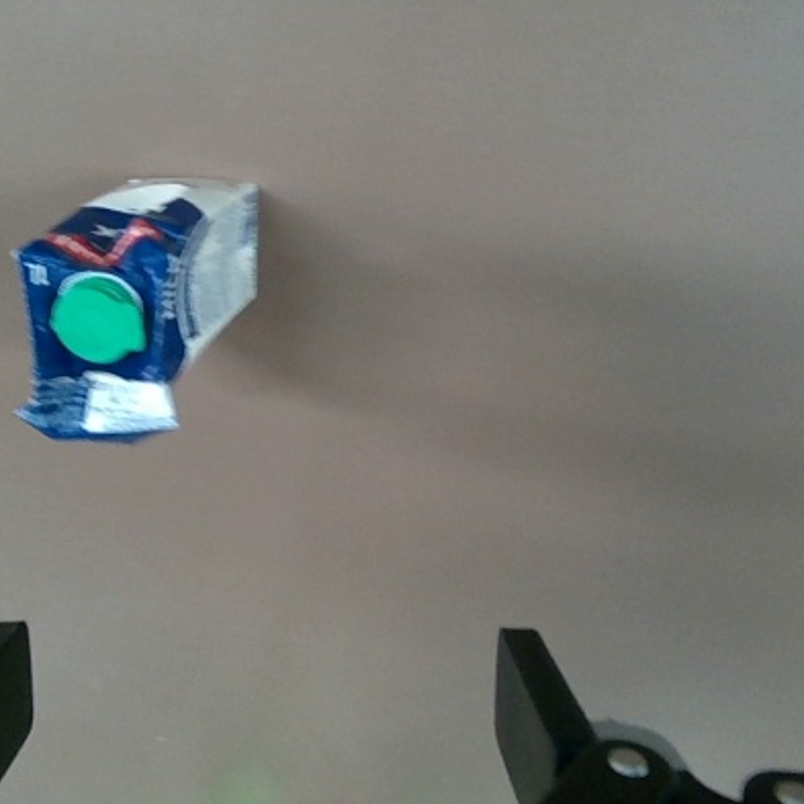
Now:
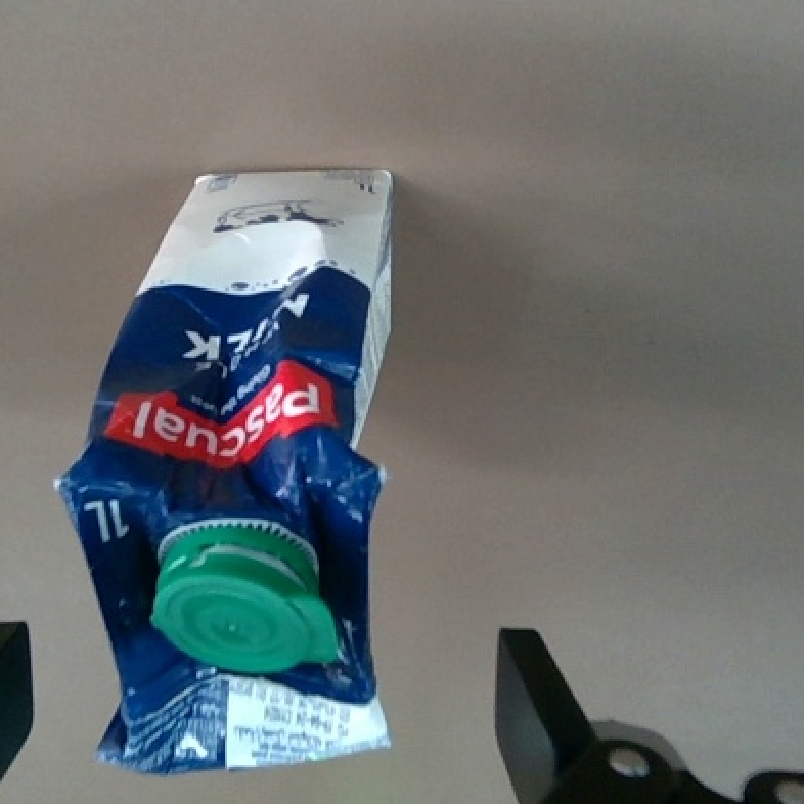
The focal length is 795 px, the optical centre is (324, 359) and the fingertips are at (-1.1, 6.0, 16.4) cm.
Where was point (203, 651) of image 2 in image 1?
[77, 348]
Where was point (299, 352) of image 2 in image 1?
[151, 222]
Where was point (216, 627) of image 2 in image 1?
[85, 329]
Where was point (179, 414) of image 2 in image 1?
[84, 245]
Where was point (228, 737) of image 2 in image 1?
[90, 413]
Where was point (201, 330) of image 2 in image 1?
[106, 223]
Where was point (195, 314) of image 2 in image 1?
[104, 218]
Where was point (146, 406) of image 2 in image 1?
[67, 238]
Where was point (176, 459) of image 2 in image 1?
[78, 259]
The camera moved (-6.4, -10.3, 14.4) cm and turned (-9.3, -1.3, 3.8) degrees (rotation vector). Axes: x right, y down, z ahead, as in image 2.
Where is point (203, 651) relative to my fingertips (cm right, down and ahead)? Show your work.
Same point in image 1: (77, 348)
Lens distortion: small
Corrected for the turn = (77, 348) rotated by (9.3, 1.3, -3.8) degrees = (89, 234)
Parallax in y = 234 - 651 = -417 px
Pixels from centre = 234 - 359 = -125 px
Depth = (focal length · move down - pixels from centre · move ahead) / parallax = (795 · (-10.3) - (-125) · 14.4) / (-417) = (-8188.5 - (-1800)) / (-417) = -6388.5 / (-417) = 15.3 cm
Right of the camera = (x - centre x) · depth / focal length = (203 - 324) · 15.3 / 795 = -2.3 cm
Down from the camera = (y - centre y) · depth / focal length = (651 - 359) · 15.3 / 795 = 5.6 cm
From the fingertips = (right, down, depth) - fingertips = (-2.3, 5.6, 15.3) - (-1.1, 6.0, 16.4) = (-1.2, -0.4, -1.1) cm
Is that point where the fingertips would close? yes
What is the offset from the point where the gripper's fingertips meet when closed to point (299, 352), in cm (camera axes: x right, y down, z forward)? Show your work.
Same point in image 1: (151, 222)
Lens distortion: small
Corrected for the turn = (151, 222) rotated by (9.3, 1.3, -3.8) degrees = (150, 97)
Parallax in y = 97 - 352 = -255 px
Pixels from centre = 97 - 359 = -262 px
Depth = (focal length · move down - pixels from centre · move ahead) / parallax = (795 · (-10.3) - (-262) · 14.4) / (-255) = (-8188.5 - (-3772.8)) / (-255) = -4415.7 / (-255) = 17.3 cm
Right of the camera = (x - centre x) · depth / focal length = (299 - 324) · 17.3 / 795 = -0.5 cm
Down from the camera = (y - centre y) · depth / focal length = (352 - 359) · 17.3 / 795 = -0.2 cm
From the fingertips = (right, down, depth) - fingertips = (-0.5, -0.2, 17.3) - (-1.1, 6.0, 16.4) = (0.6, -6.2, 0.9) cm
Is that point where the fingertips would close? no
